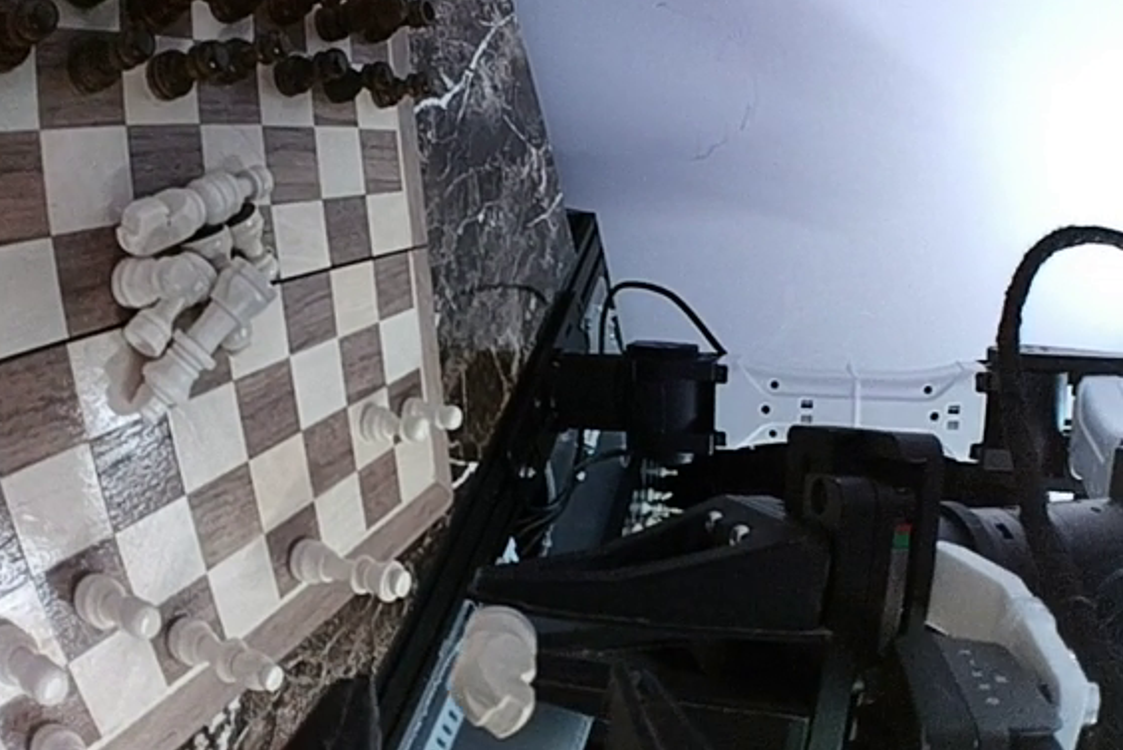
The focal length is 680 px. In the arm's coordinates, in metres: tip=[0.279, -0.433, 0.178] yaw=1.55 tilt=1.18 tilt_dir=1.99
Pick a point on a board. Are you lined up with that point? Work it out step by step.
Board: at (10, 474)
Where the gripper would land if it went straight down: (493, 705)
Gap right in the picture ≈ -0.003 m
Gap up in the picture ≈ 0.021 m
Picture right, in the arm's axes = (cos(yaw), sin(yaw)) = (cos(1.55), sin(1.55)) = (0.021, 1.000)
Picture up, in the arm's axes = (-sin(yaw), cos(yaw)) = (-1.000, 0.021)
Move = gap right × picture right + gap up × picture up = -0.003 × (0.021, 1.000) + 0.021 × (-1.000, 0.021) = (-0.021, -0.003) m
Goal = tip + move = (0.279, -0.433) + (-0.021, -0.003) = (0.258, -0.436) m
Distance to move = √((-0.021)² + (-0.003)²) = 0.021 m
Lined up (within 0.02 m)? 0.021 ≥ 0.02, so no
